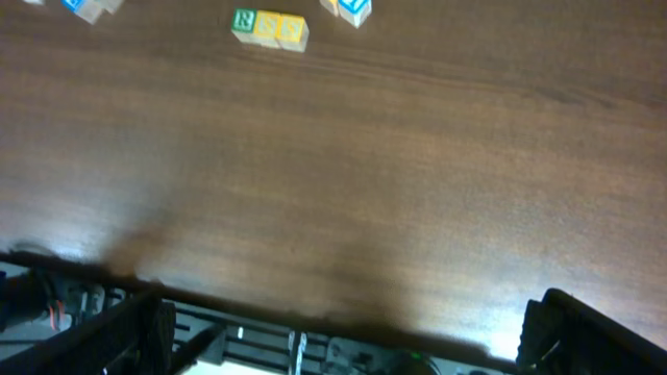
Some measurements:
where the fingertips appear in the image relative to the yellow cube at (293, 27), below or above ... below
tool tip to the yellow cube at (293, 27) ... 39.8 cm
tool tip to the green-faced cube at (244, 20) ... 42.5 cm
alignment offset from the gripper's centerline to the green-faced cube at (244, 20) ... left by 11.2 cm and up by 8.6 cm
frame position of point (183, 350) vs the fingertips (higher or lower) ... lower
